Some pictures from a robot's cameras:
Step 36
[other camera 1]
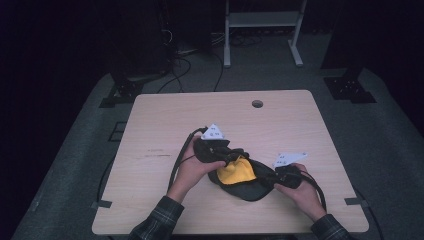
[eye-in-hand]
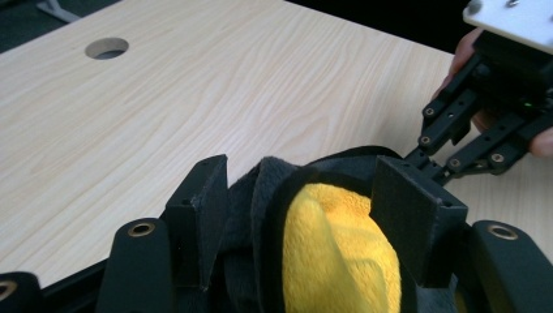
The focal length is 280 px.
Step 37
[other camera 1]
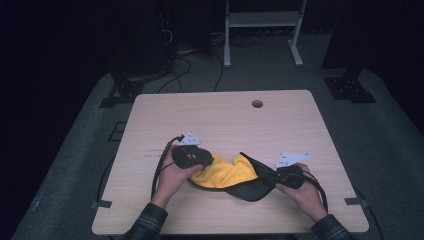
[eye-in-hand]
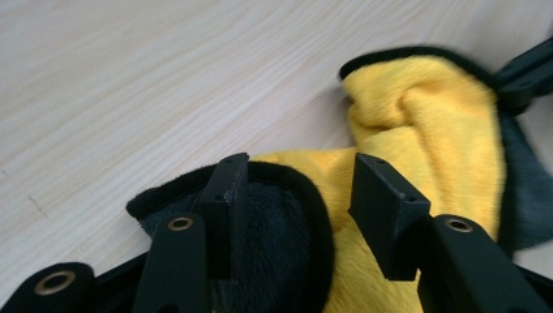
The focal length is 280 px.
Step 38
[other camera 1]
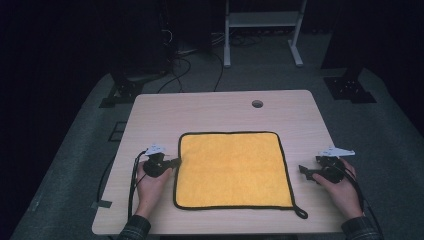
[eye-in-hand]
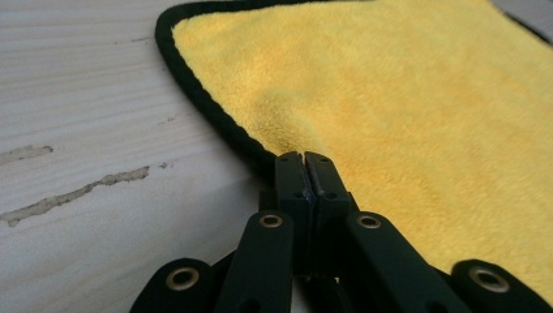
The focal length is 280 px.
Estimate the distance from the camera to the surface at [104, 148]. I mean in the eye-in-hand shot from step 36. 0.253 m
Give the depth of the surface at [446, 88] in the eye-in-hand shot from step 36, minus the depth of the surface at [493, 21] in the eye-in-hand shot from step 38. -0.103 m
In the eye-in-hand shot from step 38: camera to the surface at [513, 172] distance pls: 0.172 m
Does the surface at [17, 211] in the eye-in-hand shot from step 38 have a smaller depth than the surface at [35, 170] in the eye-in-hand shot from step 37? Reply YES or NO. YES
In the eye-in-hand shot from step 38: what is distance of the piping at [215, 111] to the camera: 0.140 m
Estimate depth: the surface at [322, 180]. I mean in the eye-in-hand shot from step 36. 0.185 m
